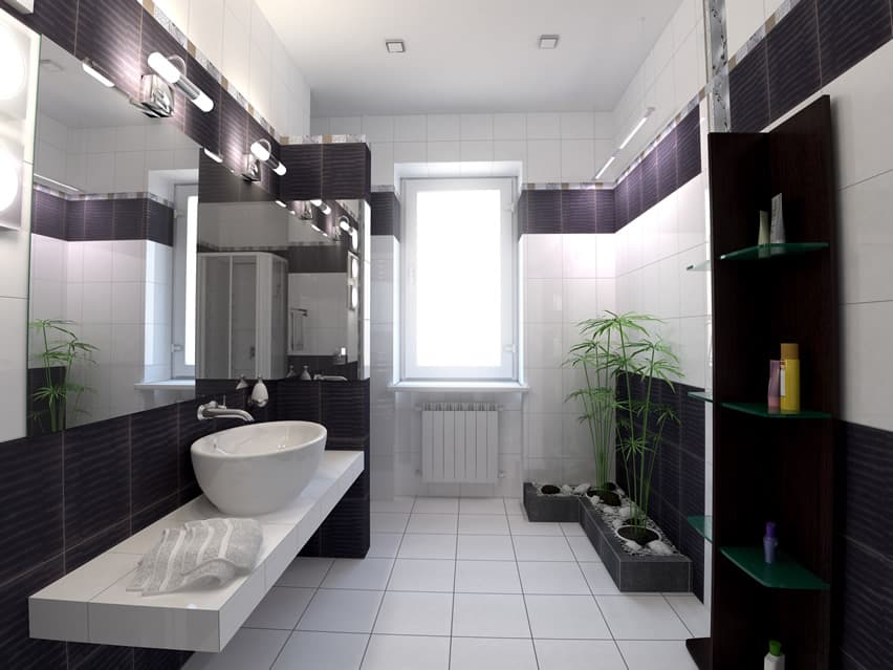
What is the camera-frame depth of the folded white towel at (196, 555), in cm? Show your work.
Edges: (138, 561), (262, 547)
Physical span across the line of sight: about 31.8 cm
Apparent span = sqrt((262 - 138)^2 + (561 - 547)^2) = 125 px
Focal length: about 480 px
Distance from the camera = focal length * physical span / apparent span = 480 * 31.8 / 125 = 122.1 cm
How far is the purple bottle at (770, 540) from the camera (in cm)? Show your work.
Edges: (769, 521), (769, 564)
Physical span across the line of sight: about 13.6 cm
Apparent span = 564 - 521 = 43 px
Distance from the camera = focal length * physical span / apparent span = 480 * 13.6 / 43 = 151.8 cm
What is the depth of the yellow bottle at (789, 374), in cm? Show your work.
Edges: (789, 342), (789, 413)
Physical span across the line of sight: about 20.6 cm
Apparent span = 413 - 342 = 71 px
Distance from the camera = focal length * physical span / apparent span = 480 * 20.6 / 71 = 139.3 cm
